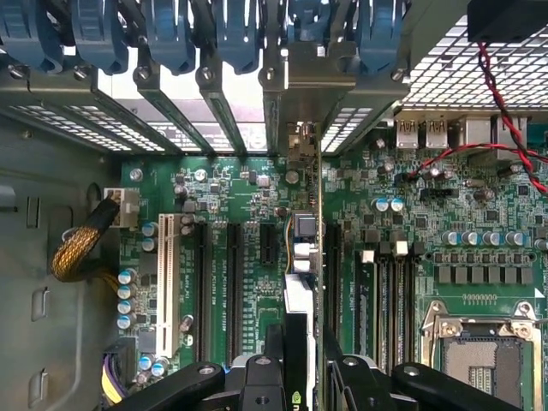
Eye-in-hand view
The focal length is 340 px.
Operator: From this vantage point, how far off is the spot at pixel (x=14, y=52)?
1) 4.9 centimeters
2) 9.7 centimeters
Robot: 2
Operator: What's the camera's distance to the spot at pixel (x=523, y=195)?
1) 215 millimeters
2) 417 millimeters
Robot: 1
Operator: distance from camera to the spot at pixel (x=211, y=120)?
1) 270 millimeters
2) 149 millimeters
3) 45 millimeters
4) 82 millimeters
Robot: 2
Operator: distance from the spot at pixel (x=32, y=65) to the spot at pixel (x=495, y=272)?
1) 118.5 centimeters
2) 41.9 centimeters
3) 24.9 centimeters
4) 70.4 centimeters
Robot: 3
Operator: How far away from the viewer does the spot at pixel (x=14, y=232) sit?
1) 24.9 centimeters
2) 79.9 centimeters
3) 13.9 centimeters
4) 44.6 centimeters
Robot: 3
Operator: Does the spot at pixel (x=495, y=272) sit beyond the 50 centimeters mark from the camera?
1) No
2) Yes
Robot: 1
